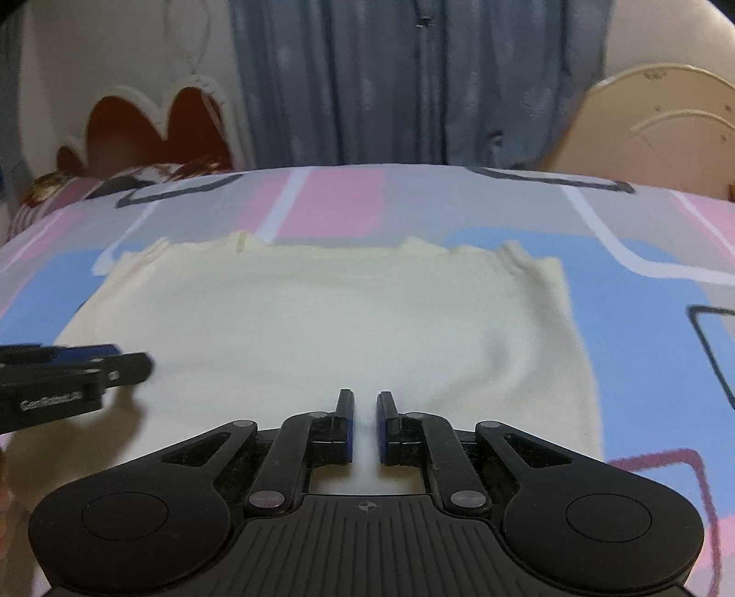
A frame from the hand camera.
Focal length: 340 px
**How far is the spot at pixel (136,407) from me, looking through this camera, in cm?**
The camera is 17.4 centimeters from the spot at pixel (136,407).

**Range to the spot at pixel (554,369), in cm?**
Maybe 16.8 centimeters.

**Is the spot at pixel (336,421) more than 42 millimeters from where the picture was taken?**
yes

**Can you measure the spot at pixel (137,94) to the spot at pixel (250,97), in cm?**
They're about 65.2 centimeters apart.

